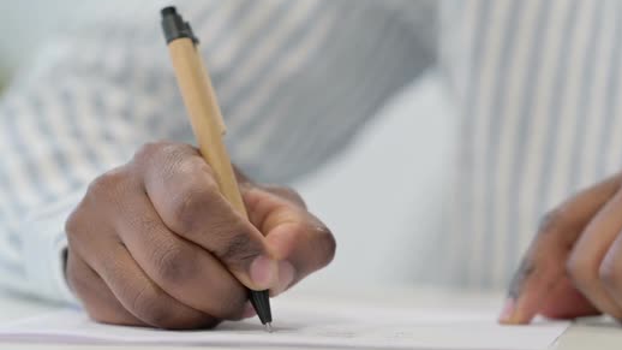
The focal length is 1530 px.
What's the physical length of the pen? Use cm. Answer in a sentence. Measured end to end, the pen is approximately 13.2 cm.
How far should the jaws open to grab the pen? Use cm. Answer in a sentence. The real width of the pen is roughly 1.2 cm.
